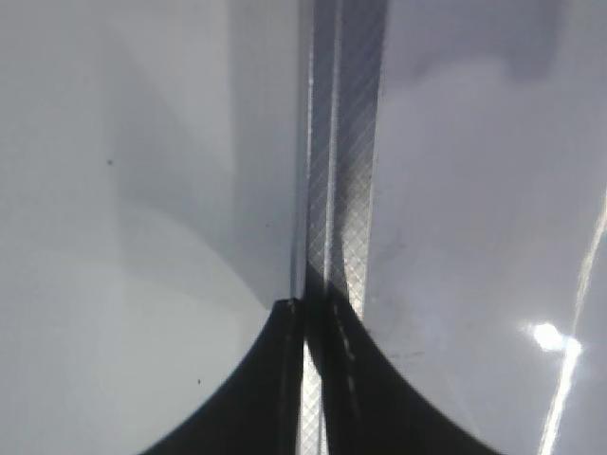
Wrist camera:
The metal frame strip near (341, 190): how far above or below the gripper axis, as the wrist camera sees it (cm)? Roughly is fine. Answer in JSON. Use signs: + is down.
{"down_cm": -3}
